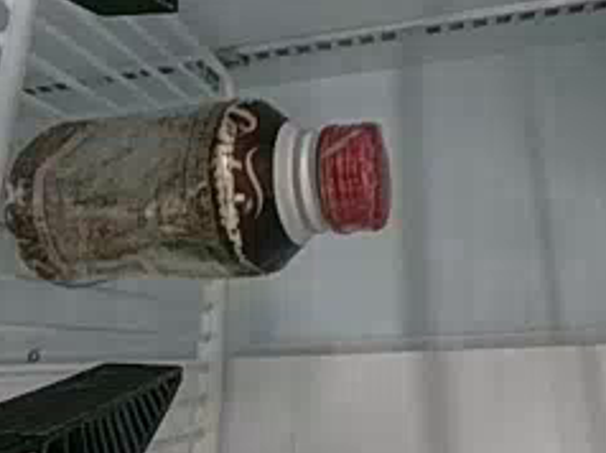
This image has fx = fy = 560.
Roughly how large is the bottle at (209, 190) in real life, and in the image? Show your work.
Real size ≈ 13.0 cm
Opposite edges: (5, 205), (388, 177)
Apparent size = sqrt((388 - 5)^2 + (205 - 177)^2) = 384 px
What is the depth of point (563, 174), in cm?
32.4
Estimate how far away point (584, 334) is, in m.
0.299
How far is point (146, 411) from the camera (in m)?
0.141
